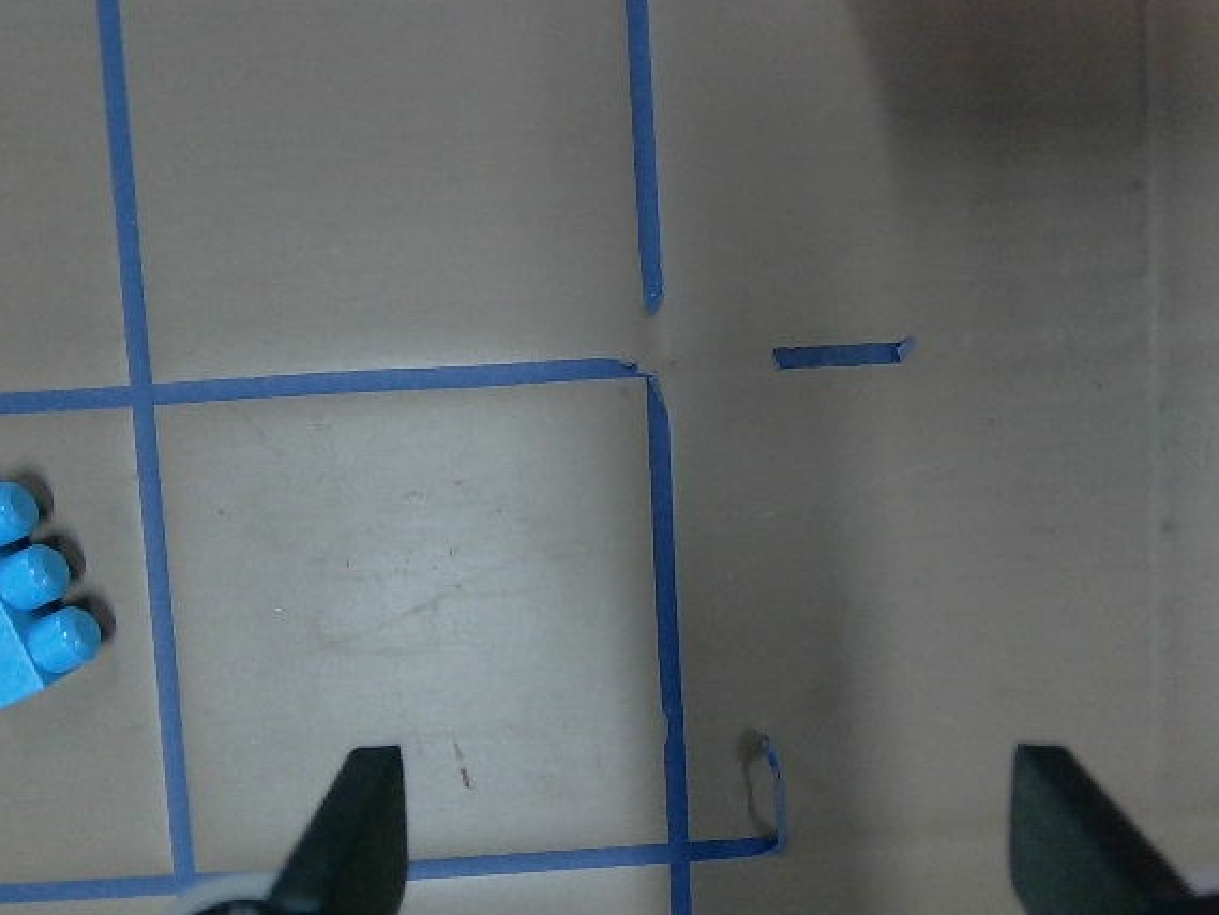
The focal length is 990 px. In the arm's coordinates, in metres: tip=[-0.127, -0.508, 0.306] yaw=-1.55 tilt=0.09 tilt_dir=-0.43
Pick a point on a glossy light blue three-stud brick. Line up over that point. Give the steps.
Glossy light blue three-stud brick: pixel (11, 646)
Spot straight below the gripper: (644, 504)
Error right in the image ≈ -0.285 m
Error up in the image ≈ -0.052 m
Image right, in the arm's axes = (cos(yaw), sin(yaw)) = (cos(-1.55), sin(-1.55)) = (0.021, -1.000)
Image up, in the arm's axes = (-sin(yaw), cos(yaw)) = (1.000, 0.021)
Move = error right · image right + error up · image up = -0.285 · (0.021, -1.000) + (-0.052) · (1.000, 0.021) = (-0.058, 0.284) m
Goal = tip + move = (-0.127, -0.508) + (-0.058, 0.284) = (-0.185, -0.224) m
Length of the move = √((-0.058)² + 0.284²) = 0.290 m
Lined up to begin with (within 0.02 m)? 0.290 ≥ 0.02, so no
